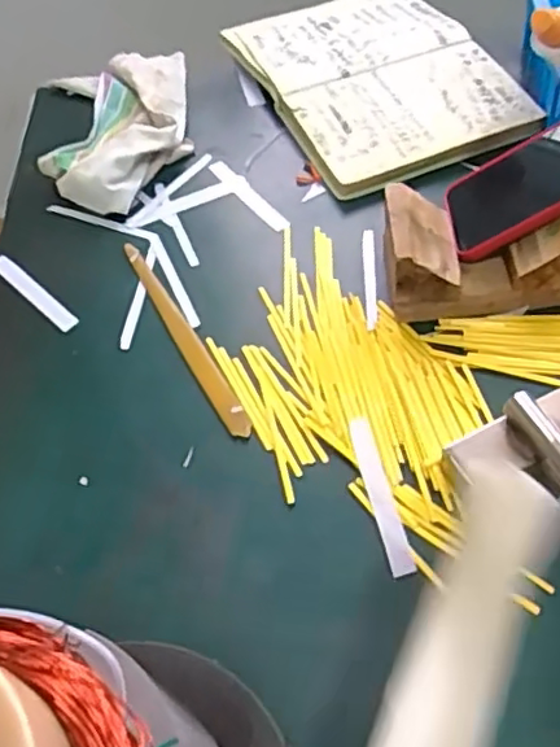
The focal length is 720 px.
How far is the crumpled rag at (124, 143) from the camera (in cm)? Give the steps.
Edges: (124, 52), (124, 216)
True size ≈ 15.5 cm
Apparent size = 216 − 52 = 164 px
Depth = focal length × true size / apparent size = 720 × 15.5 / 164 = 68.0 cm
